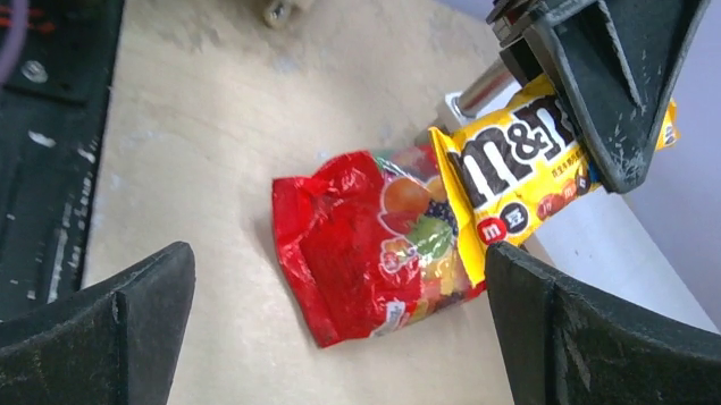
Because of the small yellow packet seen at (518, 170), which side of the frame is the safe lane, left or right?
Left

To group a napkin with the small yellow packet seen at (518, 170), which side of the photo, right or left, should it be placed on?
Right

